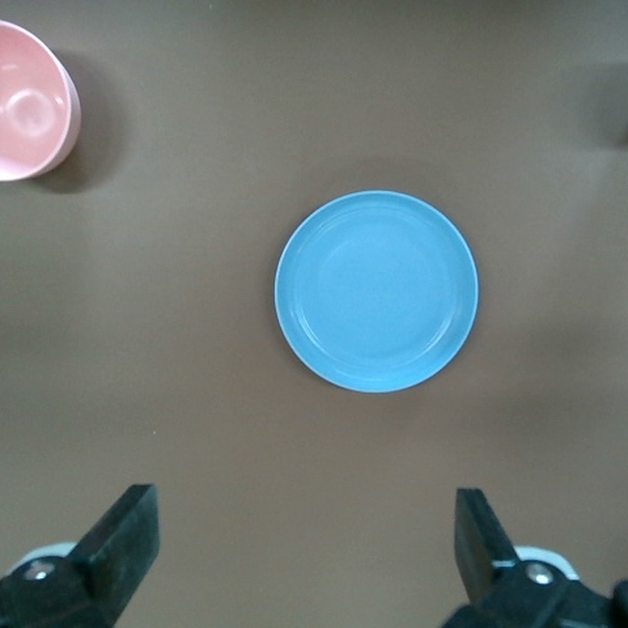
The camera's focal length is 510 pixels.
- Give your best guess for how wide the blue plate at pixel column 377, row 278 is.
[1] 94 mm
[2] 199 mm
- 2
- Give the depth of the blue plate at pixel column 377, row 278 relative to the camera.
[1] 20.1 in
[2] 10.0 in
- 1
